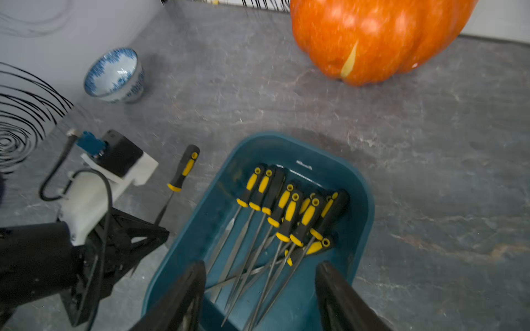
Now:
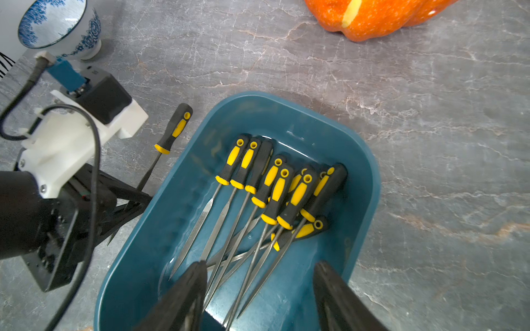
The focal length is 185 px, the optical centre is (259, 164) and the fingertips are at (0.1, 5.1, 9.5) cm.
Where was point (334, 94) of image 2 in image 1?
[336, 129]
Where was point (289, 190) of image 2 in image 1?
[299, 211]
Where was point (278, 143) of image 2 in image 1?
[290, 171]
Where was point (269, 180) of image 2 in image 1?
[282, 203]
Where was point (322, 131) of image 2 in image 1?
[326, 162]
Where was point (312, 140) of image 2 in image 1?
[318, 170]
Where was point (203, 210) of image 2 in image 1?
[226, 228]
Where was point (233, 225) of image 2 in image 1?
[252, 242]
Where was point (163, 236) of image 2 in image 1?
[192, 252]
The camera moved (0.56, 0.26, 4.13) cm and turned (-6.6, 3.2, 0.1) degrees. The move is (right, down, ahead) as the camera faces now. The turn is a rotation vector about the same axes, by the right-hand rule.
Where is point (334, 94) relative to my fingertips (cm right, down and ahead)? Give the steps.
Same point in image 1: (336, 129)
Lens distortion: small, but non-square pixels can throw off triangulation
Depth by eye: about 24.2 cm
Right of the camera: about 9.7 cm
Down from the camera: about -8.6 cm
From the fingertips = (right, down, depth) - fingertips = (9.7, -8.6, 24.2) - (0.1, 5.1, 9.5) = (9.6, -13.7, 14.7) cm
Between the fingers? no
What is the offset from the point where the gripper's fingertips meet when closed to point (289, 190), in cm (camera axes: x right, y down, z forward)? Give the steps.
Same point in image 1: (299, 211)
Lens distortion: small
Without the rotation = (299, 211) rotated by (6.6, -3.2, -0.1) degrees = (288, 188)
Parallax in y = 188 - 190 = -2 px, too small to triangulate
Depth by eye: about 19.9 cm
Right of the camera: about 3.2 cm
Down from the camera: about 2.5 cm
From the fingertips = (right, down, depth) - fingertips = (3.2, 2.5, 19.9) - (0.1, 5.1, 9.5) = (3.1, -2.6, 10.4) cm
Between the fingers? no
